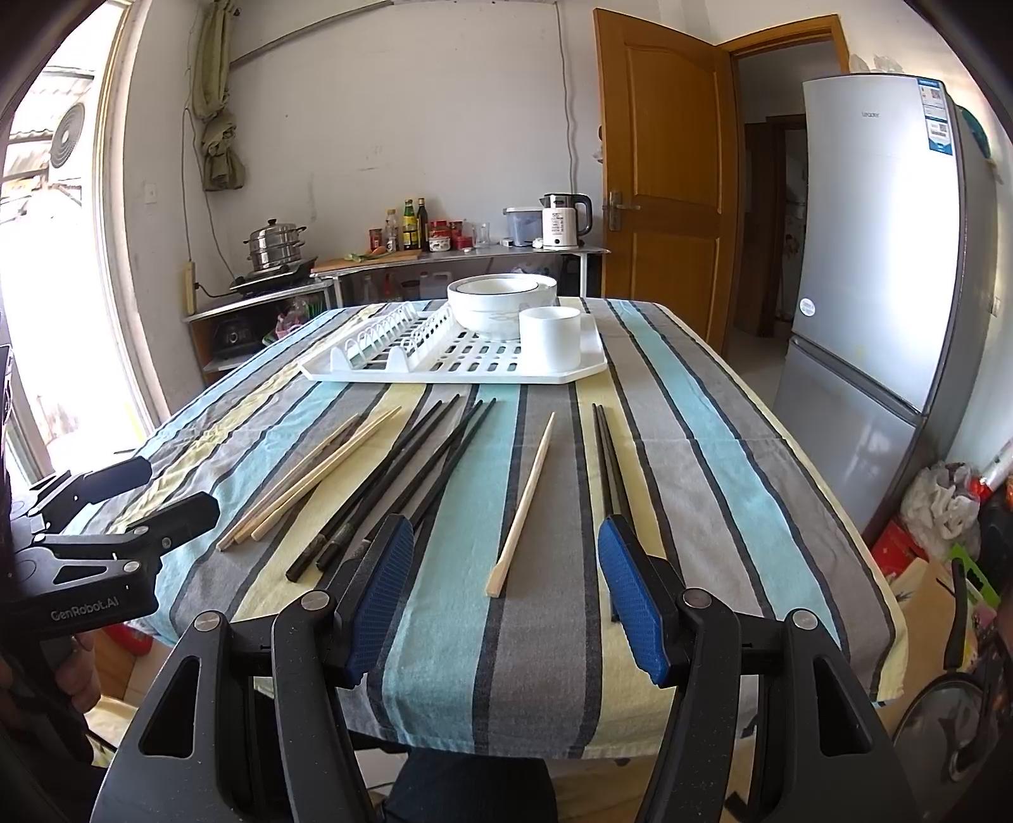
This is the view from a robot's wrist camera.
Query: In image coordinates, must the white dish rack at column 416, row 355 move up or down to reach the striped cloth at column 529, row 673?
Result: down
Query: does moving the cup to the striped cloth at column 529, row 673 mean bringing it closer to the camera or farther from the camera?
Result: closer
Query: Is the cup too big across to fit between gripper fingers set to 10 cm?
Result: no
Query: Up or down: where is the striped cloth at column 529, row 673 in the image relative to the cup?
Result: down
